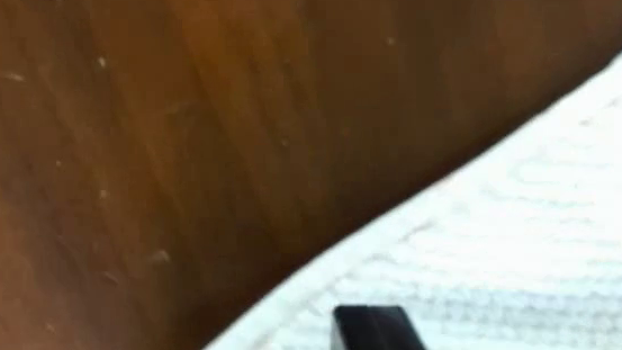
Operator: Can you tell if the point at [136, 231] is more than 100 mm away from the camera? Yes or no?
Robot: yes
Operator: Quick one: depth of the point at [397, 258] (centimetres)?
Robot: Its depth is about 18.7 cm.
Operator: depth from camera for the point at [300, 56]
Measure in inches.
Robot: Depth: 7.3 in.
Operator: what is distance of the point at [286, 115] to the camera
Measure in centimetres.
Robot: The camera is 18.7 cm from the point at [286, 115].
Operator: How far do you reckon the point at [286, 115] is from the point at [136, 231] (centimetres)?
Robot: It's about 4.3 cm.
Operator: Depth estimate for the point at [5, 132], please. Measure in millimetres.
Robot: Maybe 174 mm.
